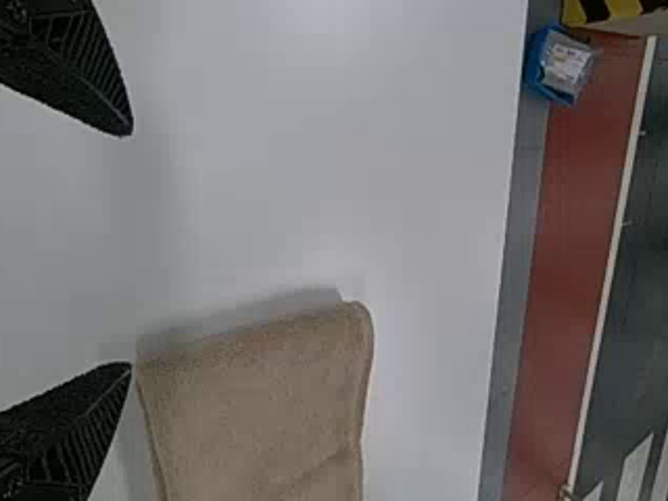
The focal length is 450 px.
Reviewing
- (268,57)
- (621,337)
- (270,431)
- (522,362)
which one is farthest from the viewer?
(621,337)

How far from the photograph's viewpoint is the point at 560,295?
2457mm

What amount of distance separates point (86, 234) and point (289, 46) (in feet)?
0.57

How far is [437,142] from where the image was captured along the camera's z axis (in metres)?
0.40

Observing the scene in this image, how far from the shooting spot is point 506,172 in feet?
1.53

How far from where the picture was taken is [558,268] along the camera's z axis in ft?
7.80

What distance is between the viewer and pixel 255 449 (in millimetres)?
328

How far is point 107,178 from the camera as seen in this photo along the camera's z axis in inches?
9.62

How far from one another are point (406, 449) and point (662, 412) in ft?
15.88

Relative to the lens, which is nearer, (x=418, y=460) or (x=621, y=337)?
(x=418, y=460)

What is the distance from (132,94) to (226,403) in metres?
0.20

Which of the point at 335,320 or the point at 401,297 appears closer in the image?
the point at 335,320

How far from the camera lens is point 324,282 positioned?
35.8cm

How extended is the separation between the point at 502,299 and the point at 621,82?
1.27 meters

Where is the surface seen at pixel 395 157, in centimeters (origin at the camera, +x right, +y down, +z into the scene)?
(5.0, -7.6, 37.2)

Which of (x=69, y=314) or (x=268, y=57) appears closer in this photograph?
(x=69, y=314)

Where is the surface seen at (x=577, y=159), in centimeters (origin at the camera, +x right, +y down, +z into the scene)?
(117.3, -44.0, 223.3)

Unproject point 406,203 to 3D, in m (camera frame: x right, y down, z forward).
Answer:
(0.061, -0.040, 0.392)

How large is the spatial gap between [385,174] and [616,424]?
396.5 centimetres

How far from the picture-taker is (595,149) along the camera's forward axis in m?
2.32

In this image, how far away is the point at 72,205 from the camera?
236mm

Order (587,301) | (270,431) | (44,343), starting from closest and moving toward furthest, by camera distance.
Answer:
(44,343), (270,431), (587,301)

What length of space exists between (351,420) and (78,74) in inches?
13.07
